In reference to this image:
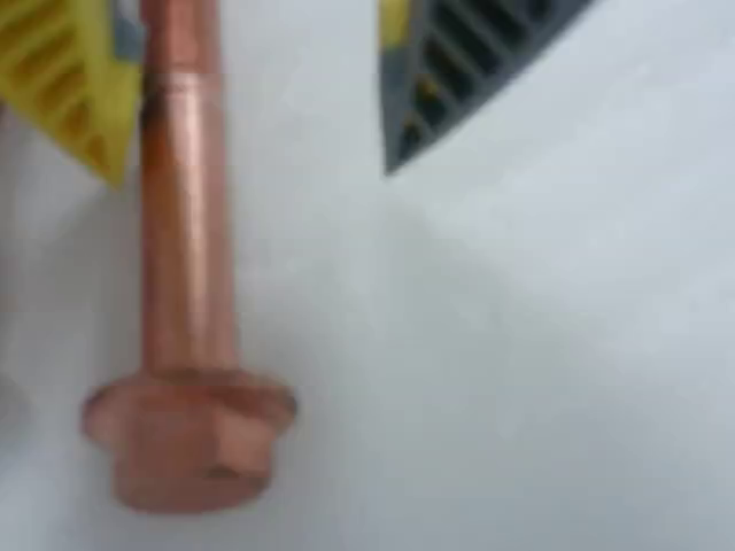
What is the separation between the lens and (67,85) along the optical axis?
86 mm

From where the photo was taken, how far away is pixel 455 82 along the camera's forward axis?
8.3 cm

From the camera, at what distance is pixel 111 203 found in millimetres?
130

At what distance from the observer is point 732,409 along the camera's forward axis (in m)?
0.134
